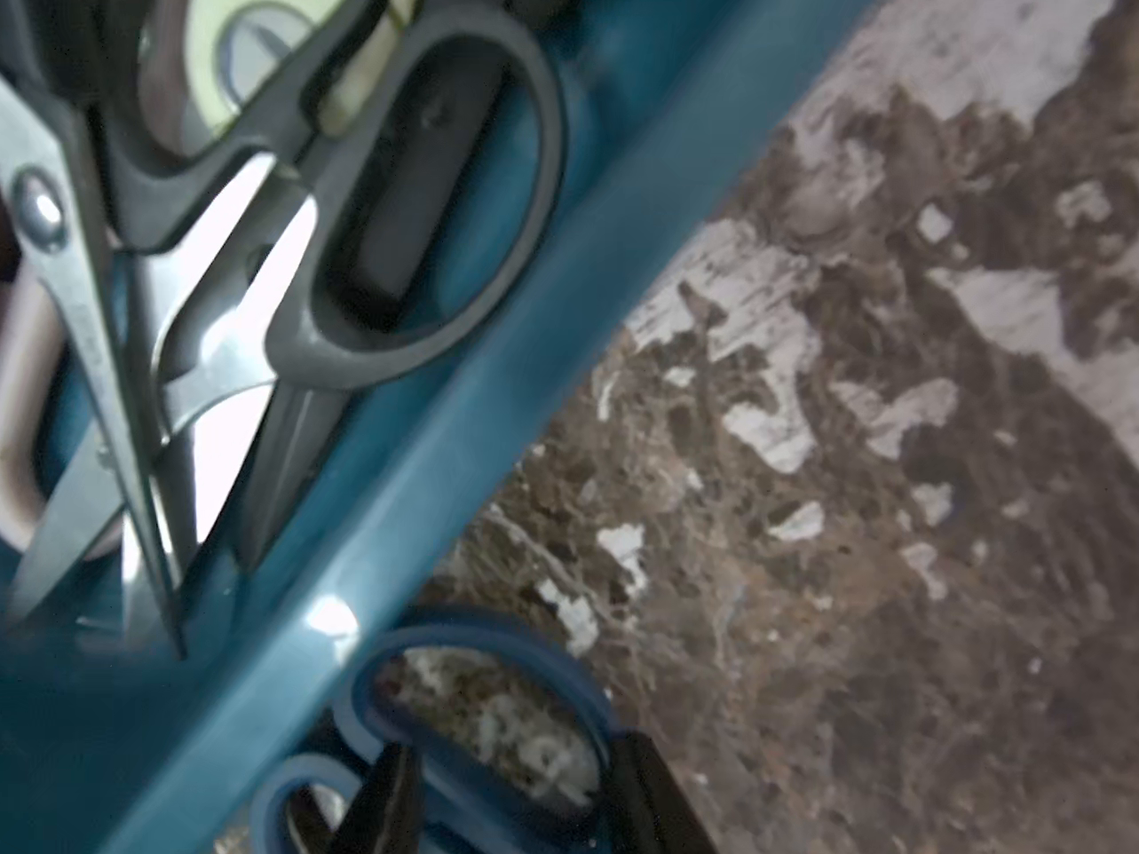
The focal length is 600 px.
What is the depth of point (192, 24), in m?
0.08
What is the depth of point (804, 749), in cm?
10.7
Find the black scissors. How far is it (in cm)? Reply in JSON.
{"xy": [295, 333], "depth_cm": 8.0}
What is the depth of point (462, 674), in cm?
10.8
